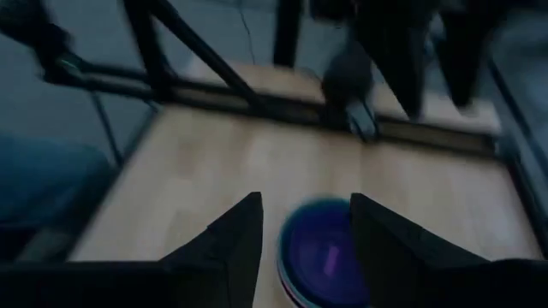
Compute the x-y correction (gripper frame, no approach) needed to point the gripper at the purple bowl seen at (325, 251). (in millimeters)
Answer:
In the tool frame, pointing the fingers straight at the purple bowl seen at (325, 251) calls for a shift of 57 millimeters to the right and 199 millimeters down.
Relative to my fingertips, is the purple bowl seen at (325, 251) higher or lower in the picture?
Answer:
In the picture, the purple bowl seen at (325, 251) appears lower than the fingertips.
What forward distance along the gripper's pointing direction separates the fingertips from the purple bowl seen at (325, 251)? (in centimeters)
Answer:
The purple bowl seen at (325, 251) is 21.0 centimeters ahead.
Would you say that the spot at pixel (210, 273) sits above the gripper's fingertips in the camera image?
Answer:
No.
